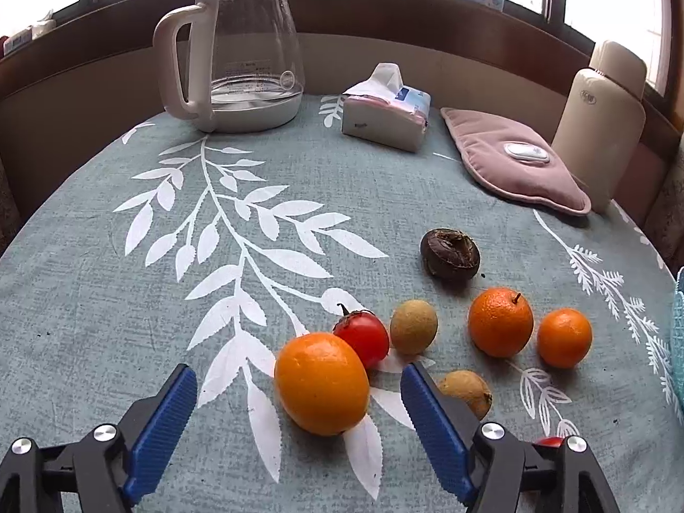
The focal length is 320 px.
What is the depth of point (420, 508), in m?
0.10
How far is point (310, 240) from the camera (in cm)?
21.5
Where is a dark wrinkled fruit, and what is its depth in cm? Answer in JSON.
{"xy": [448, 251], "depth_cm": 18.6}
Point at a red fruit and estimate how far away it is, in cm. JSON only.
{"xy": [361, 328], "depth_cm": 14.5}
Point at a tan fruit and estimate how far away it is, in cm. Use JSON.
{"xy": [465, 385], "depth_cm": 12.3}
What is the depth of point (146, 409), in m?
0.08
